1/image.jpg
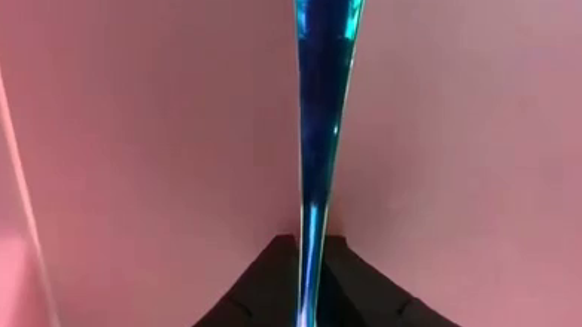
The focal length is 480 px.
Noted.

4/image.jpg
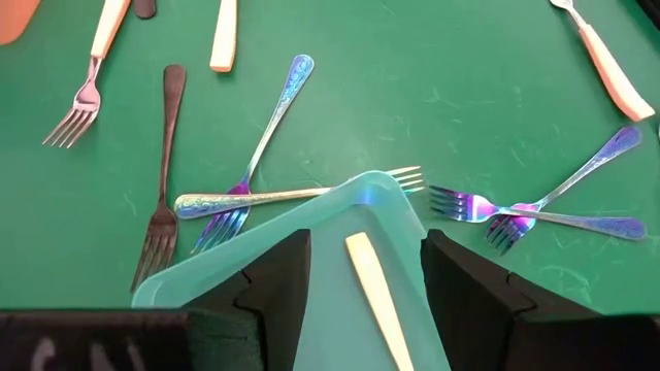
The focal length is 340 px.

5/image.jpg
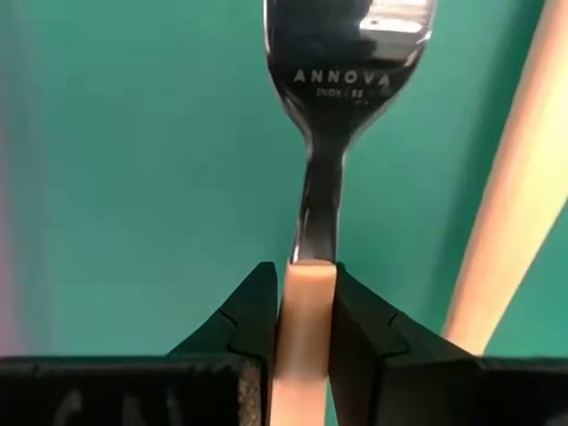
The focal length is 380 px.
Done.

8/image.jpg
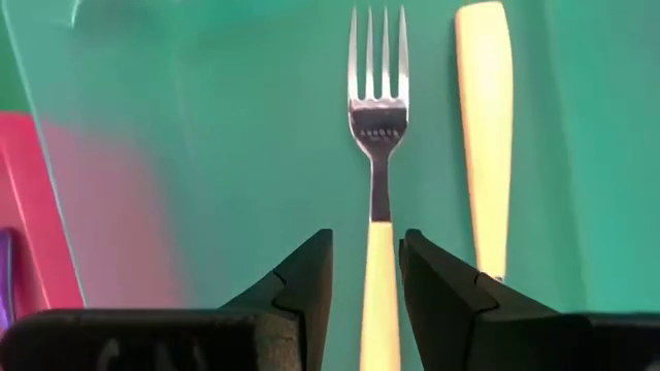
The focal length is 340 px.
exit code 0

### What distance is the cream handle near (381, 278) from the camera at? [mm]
139

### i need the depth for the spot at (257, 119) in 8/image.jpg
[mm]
157

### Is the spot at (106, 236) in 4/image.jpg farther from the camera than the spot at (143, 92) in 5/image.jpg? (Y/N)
Y

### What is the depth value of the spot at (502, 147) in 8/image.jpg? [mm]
127

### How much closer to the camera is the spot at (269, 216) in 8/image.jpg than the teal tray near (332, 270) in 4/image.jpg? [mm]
114

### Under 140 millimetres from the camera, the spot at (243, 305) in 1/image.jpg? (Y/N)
Y

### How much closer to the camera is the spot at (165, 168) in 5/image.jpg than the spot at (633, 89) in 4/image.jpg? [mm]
215

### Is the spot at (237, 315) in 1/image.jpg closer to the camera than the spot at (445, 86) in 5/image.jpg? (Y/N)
Y

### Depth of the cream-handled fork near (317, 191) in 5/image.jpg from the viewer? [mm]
89

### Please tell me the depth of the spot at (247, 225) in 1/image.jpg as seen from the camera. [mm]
104

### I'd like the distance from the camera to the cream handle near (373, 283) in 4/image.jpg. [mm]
263

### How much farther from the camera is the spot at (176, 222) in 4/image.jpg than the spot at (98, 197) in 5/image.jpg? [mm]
166

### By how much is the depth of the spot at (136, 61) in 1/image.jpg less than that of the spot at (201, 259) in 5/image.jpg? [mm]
21

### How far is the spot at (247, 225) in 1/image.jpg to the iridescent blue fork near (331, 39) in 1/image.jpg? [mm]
42

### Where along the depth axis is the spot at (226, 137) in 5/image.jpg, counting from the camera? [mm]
103

